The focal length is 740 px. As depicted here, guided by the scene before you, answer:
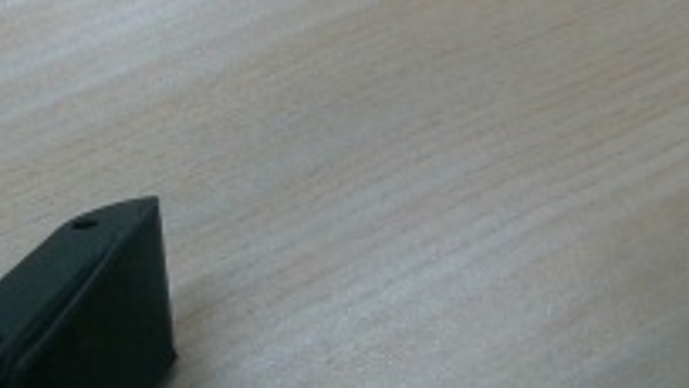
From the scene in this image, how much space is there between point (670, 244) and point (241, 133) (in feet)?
0.232

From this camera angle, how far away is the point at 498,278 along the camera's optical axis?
0.356ft

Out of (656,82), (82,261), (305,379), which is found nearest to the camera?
(82,261)

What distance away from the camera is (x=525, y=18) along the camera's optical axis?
13.2 centimetres

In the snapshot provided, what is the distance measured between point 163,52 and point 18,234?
40 millimetres

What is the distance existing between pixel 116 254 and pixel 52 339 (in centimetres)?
1.3

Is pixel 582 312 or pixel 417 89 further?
pixel 417 89

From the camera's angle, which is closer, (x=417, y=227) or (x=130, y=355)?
(x=130, y=355)

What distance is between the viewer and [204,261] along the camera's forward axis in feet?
0.369

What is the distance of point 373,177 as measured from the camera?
0.387ft

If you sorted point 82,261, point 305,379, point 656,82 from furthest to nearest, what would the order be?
1. point 656,82
2. point 305,379
3. point 82,261

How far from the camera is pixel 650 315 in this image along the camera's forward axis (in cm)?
10.4

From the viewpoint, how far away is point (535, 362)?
10.2 cm

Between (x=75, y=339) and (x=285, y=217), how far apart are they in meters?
0.049

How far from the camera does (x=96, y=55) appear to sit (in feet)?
0.435

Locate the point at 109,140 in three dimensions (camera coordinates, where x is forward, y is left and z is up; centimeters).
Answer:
(12.4, 3.9, 0.9)

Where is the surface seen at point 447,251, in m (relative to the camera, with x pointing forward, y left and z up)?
(0.111, -0.016, -0.009)

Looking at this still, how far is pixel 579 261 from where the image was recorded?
10.9 cm

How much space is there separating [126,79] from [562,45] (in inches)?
3.03

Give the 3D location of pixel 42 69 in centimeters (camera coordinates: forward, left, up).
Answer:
(13.2, 5.3, 2.2)

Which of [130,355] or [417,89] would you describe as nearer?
[130,355]

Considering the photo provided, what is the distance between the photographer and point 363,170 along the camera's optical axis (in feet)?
0.389
